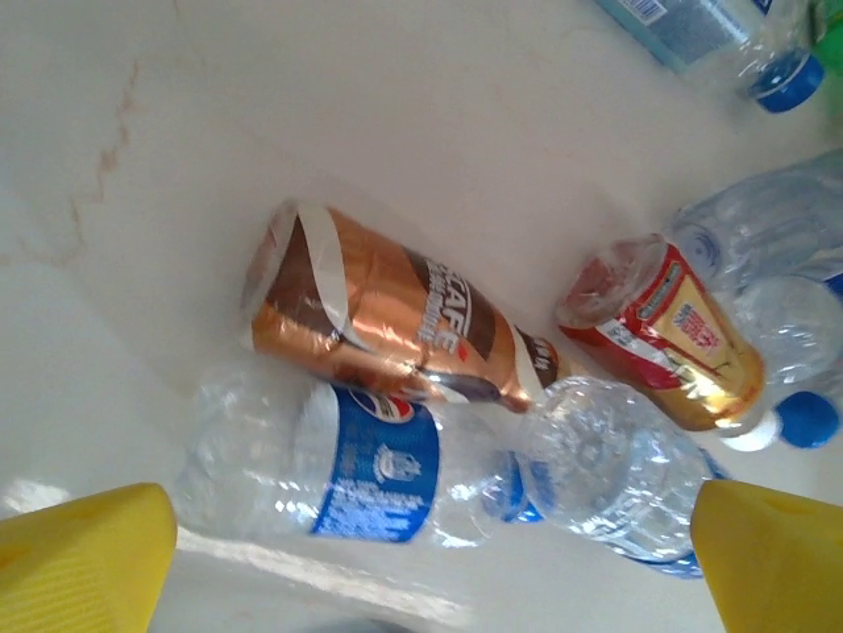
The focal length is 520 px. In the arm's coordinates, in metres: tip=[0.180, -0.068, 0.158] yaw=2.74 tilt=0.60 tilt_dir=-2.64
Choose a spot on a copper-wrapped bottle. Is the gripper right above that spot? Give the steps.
Copper-wrapped bottle: at (395, 317)
Spot straight below the gripper: (328, 422)
Error right in the picture ≈ 0.024 m
Error up in the picture ≈ 0.035 m
Picture right, in the arm's axes = (cos(yaw), sin(yaw)) = (cos(2.74), sin(2.74)) = (-0.920, 0.391)
Picture up, in the arm's axes = (-sin(yaw), cos(yaw)) = (-0.391, -0.920)
Move = error right × picture right + error up × picture up = 0.024 × (-0.920, 0.391) + 0.035 × (-0.391, -0.920) = (-0.036, -0.023) m
New position = tip + move = (0.180, -0.068) + (-0.036, -0.023) = (0.144, -0.091) m
Length of the move = √((-0.036)² + (-0.023)²) = 0.043 m
Lined up (within 0.02 m)? 0.043 ≥ 0.02, so no
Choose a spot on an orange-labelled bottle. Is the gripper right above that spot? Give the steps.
Orange-labelled bottle: at (665, 336)
Spot straight below the gripper: (328, 422)
Error right in the picture ≈ 0.152 m
Error up in the picture ≈ 0.025 m
Picture right, in the arm's axes = (cos(yaw), sin(yaw)) = (cos(2.74), sin(2.74)) = (-0.920, 0.391)
Picture up, in the arm's axes = (-sin(yaw), cos(yaw)) = (-0.391, -0.920)
Move = error right × picture right + error up × picture up = 0.152 × (-0.920, 0.391) + 0.025 × (-0.391, -0.920) = (-0.150, 0.036) m
New position = tip + move = (0.180, -0.068) + (-0.150, 0.036) = (0.030, -0.032) m
Length of the move = √((-0.150)² + 0.036²) = 0.154 m
Lined up (within 0.02 m)? 0.154 ≥ 0.02, so no
